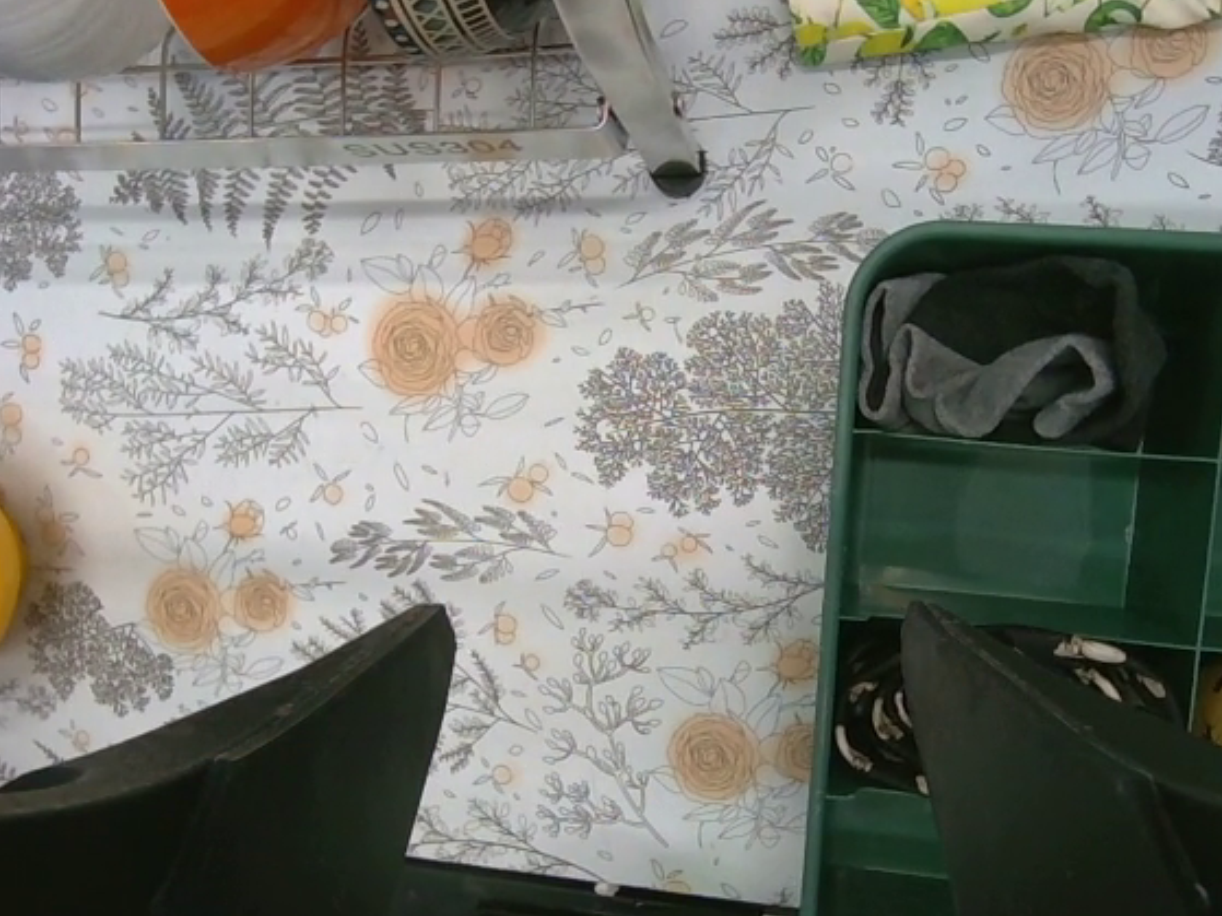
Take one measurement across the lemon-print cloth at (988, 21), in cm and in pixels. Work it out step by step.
Real size ≈ 14.5 cm
Opposite edges: (794, 21), (1199, 21)
Size in pixels = 1199 - 794 = 405 px
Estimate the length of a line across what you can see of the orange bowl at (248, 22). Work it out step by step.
Real size ≈ 5.5 cm
Opposite edges: (175, 25), (350, 25)
Size in pixels = 350 - 175 = 175 px
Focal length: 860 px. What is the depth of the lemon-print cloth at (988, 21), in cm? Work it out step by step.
Distance = focal length · real size / size in pixels = 860 · 14.5 / 405 = 30.8 cm
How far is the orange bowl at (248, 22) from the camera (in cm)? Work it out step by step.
Distance = focal length · real size / size in pixels = 860 · 5.5 / 175 = 27.0 cm
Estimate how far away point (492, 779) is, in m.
0.388
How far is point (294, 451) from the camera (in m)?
0.389
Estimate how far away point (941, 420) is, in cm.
29.0
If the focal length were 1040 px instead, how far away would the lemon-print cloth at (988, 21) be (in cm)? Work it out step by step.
Distance = focal length · real size / size in pixels = 1040 · 14.5 / 405 = 37.2 cm
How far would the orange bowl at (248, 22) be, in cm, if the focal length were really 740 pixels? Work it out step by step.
Distance = focal length · real size / size in pixels = 740 · 5.5 / 175 = 23.3 cm
